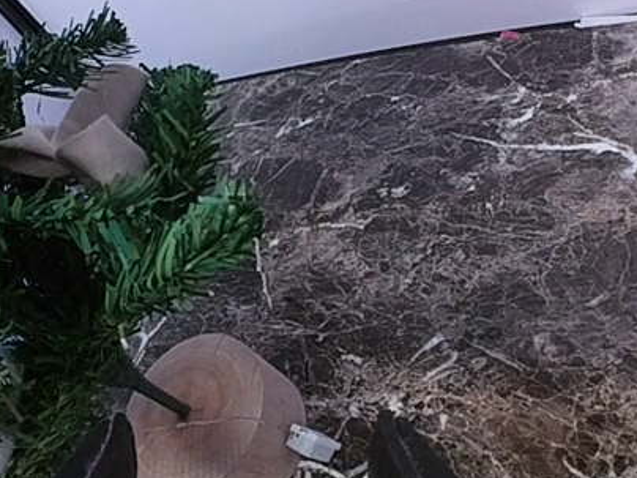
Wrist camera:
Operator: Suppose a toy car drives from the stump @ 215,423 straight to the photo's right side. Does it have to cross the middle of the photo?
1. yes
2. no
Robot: 1.
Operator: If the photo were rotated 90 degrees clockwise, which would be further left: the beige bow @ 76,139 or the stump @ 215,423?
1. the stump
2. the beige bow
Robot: 1.
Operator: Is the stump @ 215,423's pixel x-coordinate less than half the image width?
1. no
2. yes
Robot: 2.
